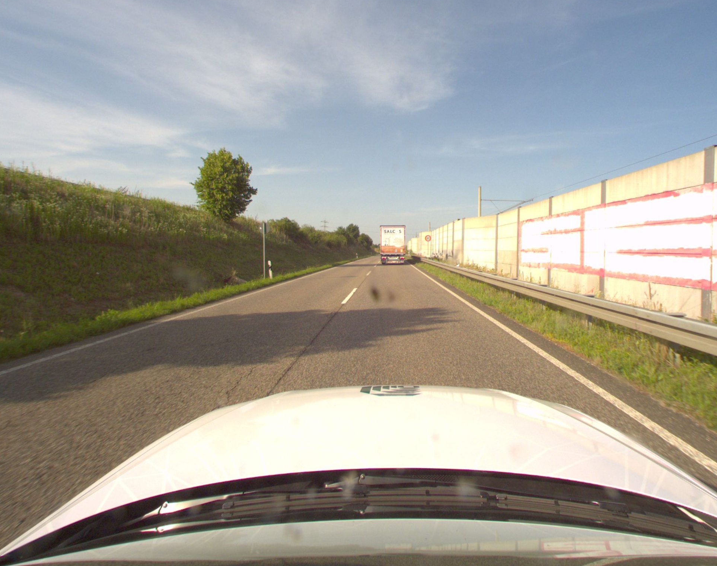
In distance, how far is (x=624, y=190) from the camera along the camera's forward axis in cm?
1297

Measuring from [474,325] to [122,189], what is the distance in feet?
68.5

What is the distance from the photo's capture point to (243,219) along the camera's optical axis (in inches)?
1429

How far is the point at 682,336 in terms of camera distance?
386 centimetres

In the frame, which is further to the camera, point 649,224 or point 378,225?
point 378,225

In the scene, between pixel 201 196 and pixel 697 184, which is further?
pixel 201 196

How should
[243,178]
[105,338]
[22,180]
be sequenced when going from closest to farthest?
1. [105,338]
2. [22,180]
3. [243,178]

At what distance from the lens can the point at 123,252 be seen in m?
14.6

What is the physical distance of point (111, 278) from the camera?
12.3m

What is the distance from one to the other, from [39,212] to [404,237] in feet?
89.8

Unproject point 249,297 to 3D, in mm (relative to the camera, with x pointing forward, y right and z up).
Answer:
(12511, -3582, -430)

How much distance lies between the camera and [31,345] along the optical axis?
596 centimetres

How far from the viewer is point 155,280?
13.9 metres

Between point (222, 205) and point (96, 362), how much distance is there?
84.8 ft

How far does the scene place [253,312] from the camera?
937cm

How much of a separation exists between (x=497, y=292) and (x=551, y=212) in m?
10.9

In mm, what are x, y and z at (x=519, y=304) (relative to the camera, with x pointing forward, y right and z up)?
(9103, 4154, -533)

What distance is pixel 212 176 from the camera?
2886 cm

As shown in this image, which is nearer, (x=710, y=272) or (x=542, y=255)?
(x=710, y=272)

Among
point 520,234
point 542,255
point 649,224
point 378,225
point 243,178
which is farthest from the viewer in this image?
point 378,225

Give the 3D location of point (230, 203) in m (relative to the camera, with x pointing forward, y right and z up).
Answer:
(29.93, -10.37, 6.44)

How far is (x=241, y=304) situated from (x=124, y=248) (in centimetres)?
749

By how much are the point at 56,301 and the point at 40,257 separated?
2420mm
